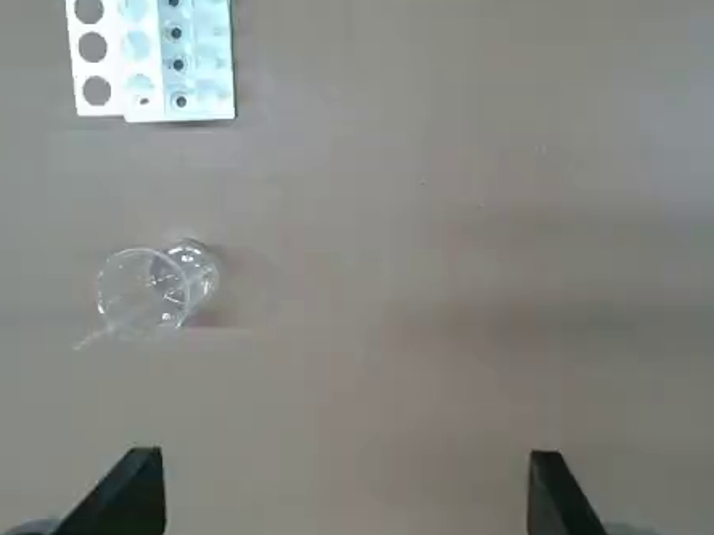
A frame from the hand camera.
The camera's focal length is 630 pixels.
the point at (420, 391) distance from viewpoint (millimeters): 609
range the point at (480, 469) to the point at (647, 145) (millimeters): 350
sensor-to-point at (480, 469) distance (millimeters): 617
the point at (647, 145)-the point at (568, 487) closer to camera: point at (568, 487)
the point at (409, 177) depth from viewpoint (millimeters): 578
